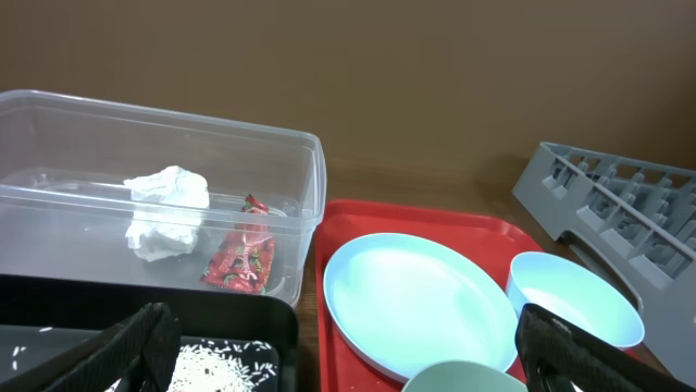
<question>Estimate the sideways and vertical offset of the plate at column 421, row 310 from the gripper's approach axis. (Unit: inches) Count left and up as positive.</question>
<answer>[-2.8, -6.9]</answer>
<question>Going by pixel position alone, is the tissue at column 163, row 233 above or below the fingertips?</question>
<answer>above</answer>
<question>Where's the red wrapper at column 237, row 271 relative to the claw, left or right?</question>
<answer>left</answer>
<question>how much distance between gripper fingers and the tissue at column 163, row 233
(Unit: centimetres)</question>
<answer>27.8</answer>
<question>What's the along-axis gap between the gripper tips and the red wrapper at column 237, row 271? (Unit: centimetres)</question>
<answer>18.5</answer>
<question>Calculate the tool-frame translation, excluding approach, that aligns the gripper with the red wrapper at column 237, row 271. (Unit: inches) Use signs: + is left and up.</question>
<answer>[4.0, -5.1]</answer>
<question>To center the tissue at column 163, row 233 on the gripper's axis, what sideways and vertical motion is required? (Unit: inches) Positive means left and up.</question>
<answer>[6.6, -3.8]</answer>
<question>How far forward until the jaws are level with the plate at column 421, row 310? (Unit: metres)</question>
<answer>0.187</answer>
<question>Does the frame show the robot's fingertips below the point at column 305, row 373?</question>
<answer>no</answer>
